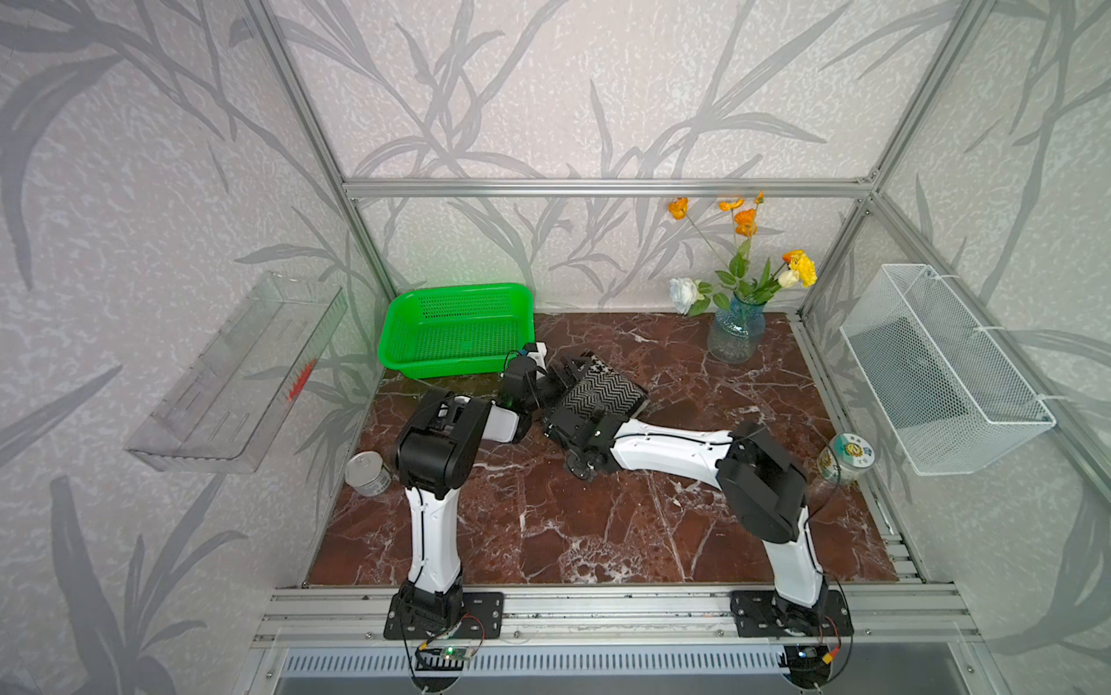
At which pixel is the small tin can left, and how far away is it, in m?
(360, 474), 0.867 m
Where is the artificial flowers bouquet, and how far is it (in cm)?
(750, 279), 97.9 cm
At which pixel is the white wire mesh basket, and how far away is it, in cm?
(897, 330), 94.3 cm
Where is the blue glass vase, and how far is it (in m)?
(735, 332), 1.032 m
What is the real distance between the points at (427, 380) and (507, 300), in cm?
30.1
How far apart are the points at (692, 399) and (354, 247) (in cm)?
91.2
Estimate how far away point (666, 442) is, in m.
0.58
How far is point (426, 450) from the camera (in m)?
0.55
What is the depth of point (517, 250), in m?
1.12
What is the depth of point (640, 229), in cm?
107.8
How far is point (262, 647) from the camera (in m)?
0.73
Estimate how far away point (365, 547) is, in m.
0.83
